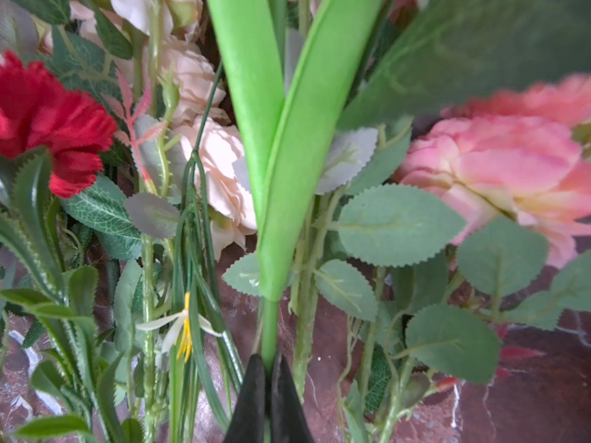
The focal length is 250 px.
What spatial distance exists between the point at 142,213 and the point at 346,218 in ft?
0.276

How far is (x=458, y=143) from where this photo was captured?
10.8 cm

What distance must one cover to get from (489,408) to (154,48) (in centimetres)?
24.8

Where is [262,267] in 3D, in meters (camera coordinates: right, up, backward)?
(-0.011, -0.014, -0.079)

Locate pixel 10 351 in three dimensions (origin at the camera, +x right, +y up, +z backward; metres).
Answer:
(-0.209, -0.090, -0.157)

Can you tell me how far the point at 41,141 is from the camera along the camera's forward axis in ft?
0.222

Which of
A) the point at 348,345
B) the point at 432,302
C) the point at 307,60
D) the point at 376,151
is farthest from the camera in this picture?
the point at 348,345

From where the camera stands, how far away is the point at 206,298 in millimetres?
104

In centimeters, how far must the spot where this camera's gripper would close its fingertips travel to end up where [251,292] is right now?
2.8

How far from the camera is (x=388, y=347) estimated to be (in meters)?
0.134

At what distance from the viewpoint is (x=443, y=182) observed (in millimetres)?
109

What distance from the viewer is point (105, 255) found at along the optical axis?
0.150 meters

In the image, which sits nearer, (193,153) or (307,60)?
(307,60)

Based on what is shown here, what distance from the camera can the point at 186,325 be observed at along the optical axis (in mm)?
104

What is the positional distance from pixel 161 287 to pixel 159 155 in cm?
6.7

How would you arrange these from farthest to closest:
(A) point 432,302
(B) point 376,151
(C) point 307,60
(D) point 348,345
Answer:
(D) point 348,345
(A) point 432,302
(B) point 376,151
(C) point 307,60

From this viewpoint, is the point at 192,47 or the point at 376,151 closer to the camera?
the point at 376,151

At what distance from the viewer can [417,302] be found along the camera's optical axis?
0.128 m

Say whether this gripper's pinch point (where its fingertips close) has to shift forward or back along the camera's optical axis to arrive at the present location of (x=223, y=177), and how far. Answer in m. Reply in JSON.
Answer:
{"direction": "forward", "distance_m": 0.023}

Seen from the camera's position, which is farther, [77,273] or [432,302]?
[432,302]

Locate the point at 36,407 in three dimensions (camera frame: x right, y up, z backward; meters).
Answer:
(-0.184, -0.123, -0.153)

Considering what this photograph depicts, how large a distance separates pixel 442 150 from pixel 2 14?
245 millimetres

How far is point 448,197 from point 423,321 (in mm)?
52

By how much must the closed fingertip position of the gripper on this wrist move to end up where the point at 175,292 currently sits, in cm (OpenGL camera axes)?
(-4.4, 2.1, -1.5)

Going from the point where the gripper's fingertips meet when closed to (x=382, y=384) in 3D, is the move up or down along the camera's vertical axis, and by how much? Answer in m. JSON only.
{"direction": "down", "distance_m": 0.029}

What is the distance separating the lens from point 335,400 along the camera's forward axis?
6.02 inches
